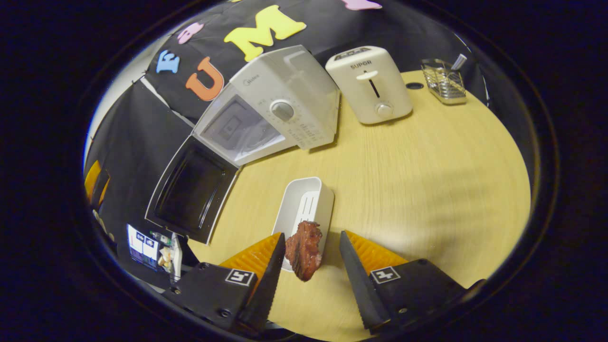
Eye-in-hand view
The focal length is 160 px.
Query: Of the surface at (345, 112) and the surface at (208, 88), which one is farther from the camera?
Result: the surface at (208, 88)
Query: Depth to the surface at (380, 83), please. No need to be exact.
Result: 19 centimeters
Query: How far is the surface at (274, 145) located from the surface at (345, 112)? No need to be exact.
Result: 22 centimeters
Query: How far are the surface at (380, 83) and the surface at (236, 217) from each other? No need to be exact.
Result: 48 centimeters
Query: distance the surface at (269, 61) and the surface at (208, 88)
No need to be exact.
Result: 82 centimeters
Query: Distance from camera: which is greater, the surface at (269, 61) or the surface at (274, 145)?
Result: the surface at (274, 145)
